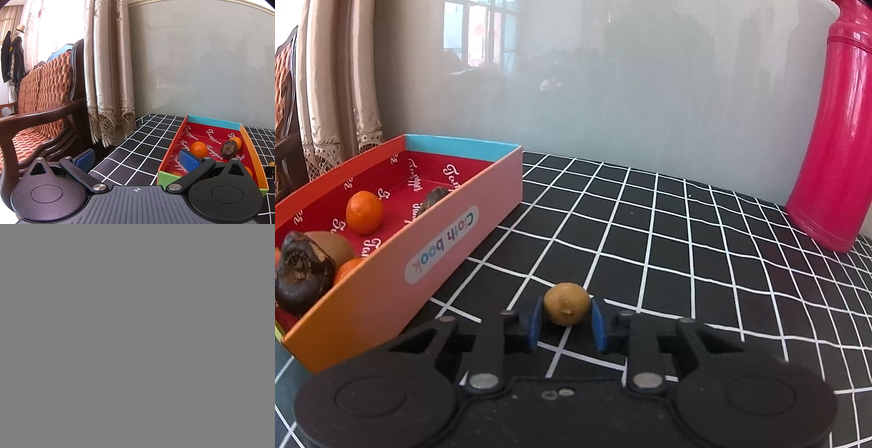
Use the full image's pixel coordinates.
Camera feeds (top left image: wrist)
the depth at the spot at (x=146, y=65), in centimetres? 53.9 cm
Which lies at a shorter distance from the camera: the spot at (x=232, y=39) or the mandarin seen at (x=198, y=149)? the mandarin seen at (x=198, y=149)
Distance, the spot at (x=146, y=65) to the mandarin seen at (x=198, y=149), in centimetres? 43.7 cm
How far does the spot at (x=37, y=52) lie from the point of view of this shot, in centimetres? 113.3 cm
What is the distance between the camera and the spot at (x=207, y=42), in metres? 0.385 m
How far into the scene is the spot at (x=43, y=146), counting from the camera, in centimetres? 46.0 cm
